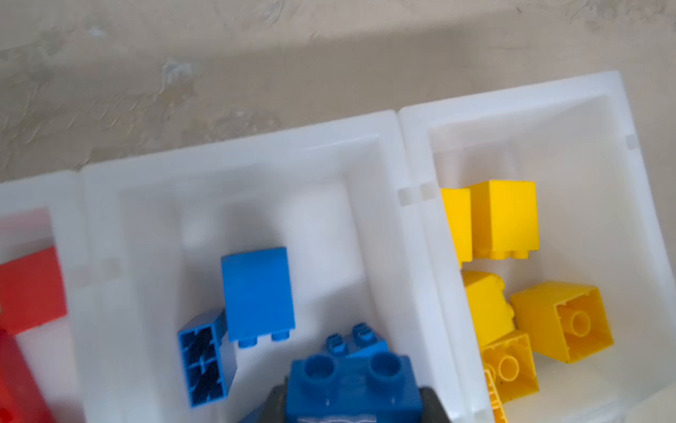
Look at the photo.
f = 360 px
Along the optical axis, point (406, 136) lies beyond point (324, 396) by 0.064 m.
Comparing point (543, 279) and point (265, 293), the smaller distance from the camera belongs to point (265, 293).
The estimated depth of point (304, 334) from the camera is 0.212 m.
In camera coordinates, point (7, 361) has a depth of 0.179 m.
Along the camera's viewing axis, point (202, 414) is 0.177 m out.
